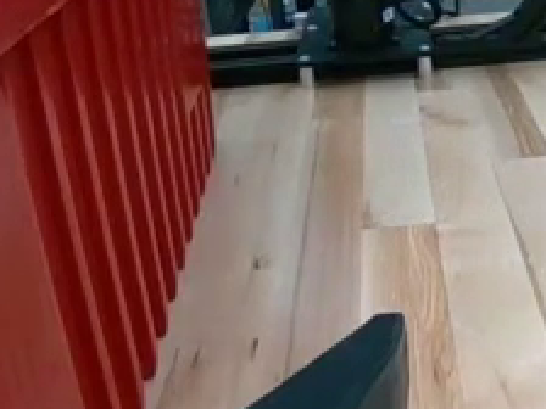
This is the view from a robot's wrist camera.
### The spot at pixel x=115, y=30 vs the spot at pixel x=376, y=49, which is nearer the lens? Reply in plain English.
Looking at the spot at pixel x=115, y=30 and the spot at pixel x=376, y=49, the camera sits closer to the spot at pixel x=115, y=30.

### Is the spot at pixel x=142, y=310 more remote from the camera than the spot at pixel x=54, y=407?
yes

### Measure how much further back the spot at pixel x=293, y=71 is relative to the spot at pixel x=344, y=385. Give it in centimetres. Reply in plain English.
In this image, the spot at pixel x=293, y=71 is behind the spot at pixel x=344, y=385 by roughly 67.0 centimeters.

